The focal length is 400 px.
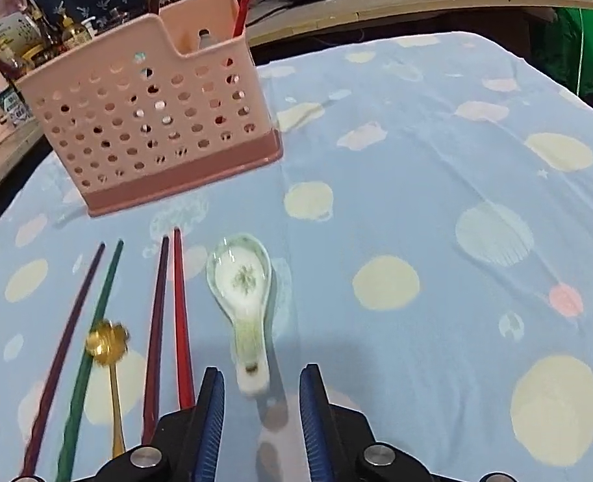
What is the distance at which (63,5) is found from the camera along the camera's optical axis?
104.9 centimetres

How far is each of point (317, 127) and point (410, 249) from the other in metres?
0.173

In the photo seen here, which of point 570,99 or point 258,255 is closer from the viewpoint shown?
point 258,255

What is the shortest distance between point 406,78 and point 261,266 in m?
0.282

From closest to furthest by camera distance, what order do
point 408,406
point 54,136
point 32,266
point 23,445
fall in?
point 408,406 → point 23,445 → point 54,136 → point 32,266

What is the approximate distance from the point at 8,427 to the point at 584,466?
311 mm

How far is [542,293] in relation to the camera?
0.172 metres

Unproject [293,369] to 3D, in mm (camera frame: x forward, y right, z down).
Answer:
(179, -1, 59)

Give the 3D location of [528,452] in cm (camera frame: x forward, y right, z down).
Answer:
(12.2, 9.3, 7.9)

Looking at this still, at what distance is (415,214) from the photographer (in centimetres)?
23.4

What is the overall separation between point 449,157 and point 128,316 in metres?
0.240

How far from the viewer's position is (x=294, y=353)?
0.186 metres

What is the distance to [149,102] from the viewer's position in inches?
10.88

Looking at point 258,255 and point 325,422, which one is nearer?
point 325,422

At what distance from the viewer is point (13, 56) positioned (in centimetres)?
83.4

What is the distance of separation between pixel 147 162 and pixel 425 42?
39.5 centimetres

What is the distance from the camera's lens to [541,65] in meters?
0.737

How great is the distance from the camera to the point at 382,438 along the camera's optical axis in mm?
145

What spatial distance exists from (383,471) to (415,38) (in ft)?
1.831

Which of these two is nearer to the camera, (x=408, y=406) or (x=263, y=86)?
(x=408, y=406)

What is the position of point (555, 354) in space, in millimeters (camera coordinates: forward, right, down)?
(148, 117, 47)

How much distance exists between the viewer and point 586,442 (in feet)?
0.380

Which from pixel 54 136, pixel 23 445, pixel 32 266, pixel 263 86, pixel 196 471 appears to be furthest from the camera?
pixel 263 86
